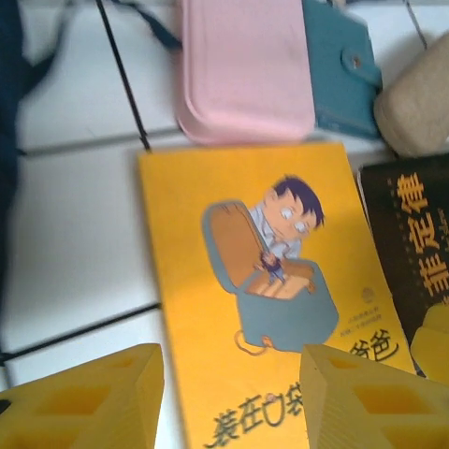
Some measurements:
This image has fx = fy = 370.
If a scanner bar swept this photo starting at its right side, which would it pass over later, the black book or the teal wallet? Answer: The teal wallet.
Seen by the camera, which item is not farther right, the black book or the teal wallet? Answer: The teal wallet.
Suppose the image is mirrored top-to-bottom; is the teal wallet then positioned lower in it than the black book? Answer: Yes.
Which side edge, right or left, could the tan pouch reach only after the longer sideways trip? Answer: Left.
